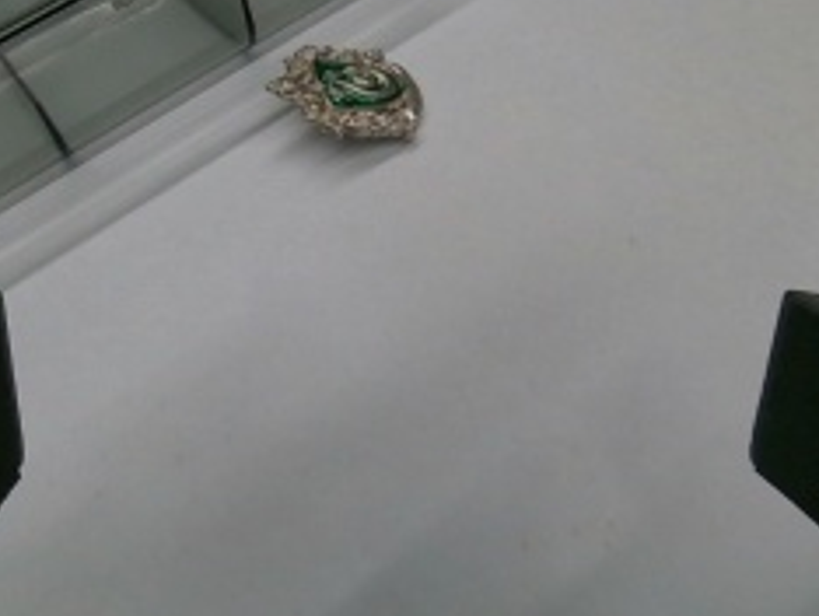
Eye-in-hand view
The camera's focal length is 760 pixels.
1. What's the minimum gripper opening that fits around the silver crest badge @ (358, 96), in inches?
1.5in
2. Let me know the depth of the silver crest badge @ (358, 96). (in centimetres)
18.9cm
